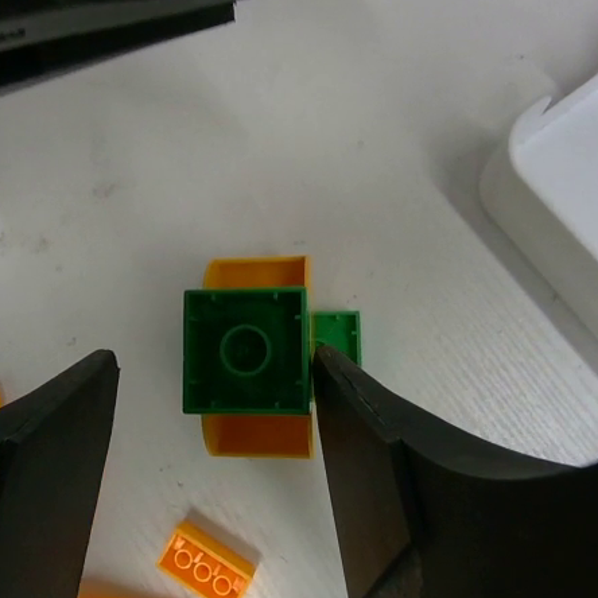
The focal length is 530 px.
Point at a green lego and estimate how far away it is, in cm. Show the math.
Location: (247, 334)
Opposite edges: (183, 350), (309, 350)
Apparent size = 309 - 183 = 126 px
Real size ≈ 3.1 cm
Depth = focal length · real size / apparent size = 530 · 3.1 / 126 = 13.0 cm
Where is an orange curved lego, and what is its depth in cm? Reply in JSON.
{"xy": [195, 559], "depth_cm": 19.0}
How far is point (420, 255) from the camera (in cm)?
19.5
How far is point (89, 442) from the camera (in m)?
0.119
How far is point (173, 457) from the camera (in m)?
0.200
